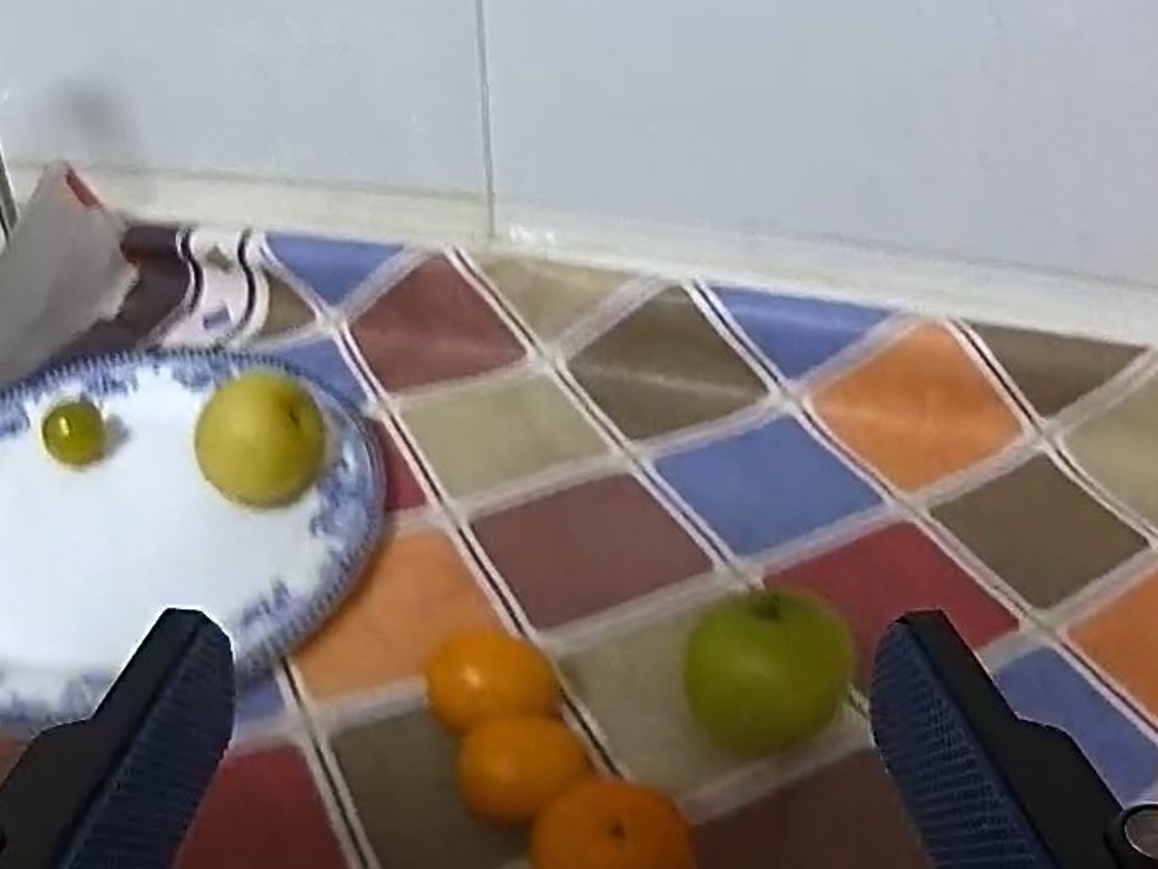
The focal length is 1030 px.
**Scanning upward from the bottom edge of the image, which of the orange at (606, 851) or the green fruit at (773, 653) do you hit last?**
The green fruit

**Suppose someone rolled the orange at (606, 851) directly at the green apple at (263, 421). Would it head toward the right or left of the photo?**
Left

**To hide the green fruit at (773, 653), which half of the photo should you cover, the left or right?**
Right

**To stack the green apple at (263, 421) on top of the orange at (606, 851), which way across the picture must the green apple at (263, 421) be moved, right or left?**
Right

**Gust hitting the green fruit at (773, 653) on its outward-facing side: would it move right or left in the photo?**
Left

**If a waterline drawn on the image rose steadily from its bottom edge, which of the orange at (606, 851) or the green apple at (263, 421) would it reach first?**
The orange

